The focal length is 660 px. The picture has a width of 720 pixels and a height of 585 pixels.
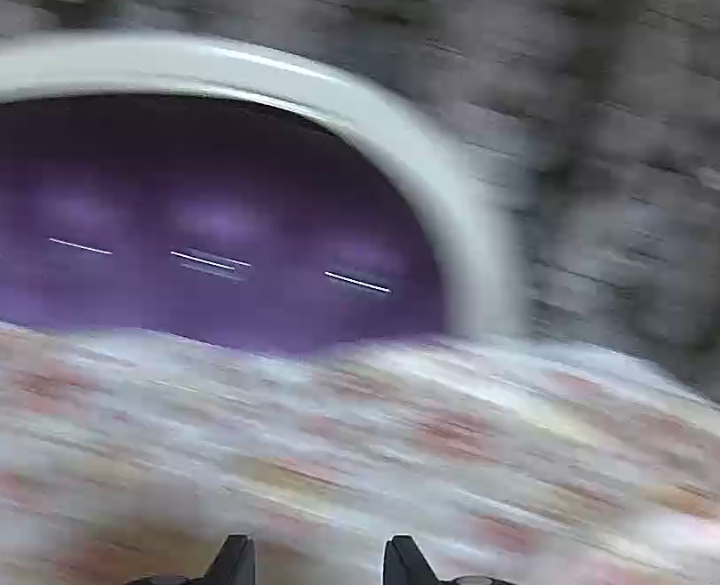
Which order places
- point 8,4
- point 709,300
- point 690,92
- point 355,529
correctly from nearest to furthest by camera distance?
point 355,529
point 8,4
point 690,92
point 709,300

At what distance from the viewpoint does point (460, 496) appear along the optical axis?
1.149ft

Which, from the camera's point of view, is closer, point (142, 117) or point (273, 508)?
point (273, 508)

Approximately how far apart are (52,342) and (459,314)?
0.310 meters

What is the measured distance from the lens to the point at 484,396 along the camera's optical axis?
18.04 inches

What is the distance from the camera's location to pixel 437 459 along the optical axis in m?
0.381

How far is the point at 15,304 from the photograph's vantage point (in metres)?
0.444

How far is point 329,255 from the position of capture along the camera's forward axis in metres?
0.480

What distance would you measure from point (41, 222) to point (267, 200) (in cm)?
16.3

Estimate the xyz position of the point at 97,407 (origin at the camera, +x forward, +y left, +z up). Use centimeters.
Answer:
(37.0, 15.7, -6.6)

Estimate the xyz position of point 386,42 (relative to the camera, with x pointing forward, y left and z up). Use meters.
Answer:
(0.486, -0.022, 0.194)

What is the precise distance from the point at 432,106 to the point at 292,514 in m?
0.331

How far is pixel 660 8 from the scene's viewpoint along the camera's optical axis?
0.452 m

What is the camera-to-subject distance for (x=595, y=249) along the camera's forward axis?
54.6cm

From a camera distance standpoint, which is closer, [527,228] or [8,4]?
[8,4]

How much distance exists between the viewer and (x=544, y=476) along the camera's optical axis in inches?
14.95

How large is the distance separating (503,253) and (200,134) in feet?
0.863

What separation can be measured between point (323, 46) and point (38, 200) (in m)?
0.237

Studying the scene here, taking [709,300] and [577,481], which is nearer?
[577,481]

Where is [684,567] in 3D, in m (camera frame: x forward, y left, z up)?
(0.320, -0.188, -0.148)

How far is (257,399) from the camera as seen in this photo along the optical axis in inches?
16.08

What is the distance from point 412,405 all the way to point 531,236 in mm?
205

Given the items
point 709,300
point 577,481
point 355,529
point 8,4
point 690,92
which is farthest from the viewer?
point 709,300
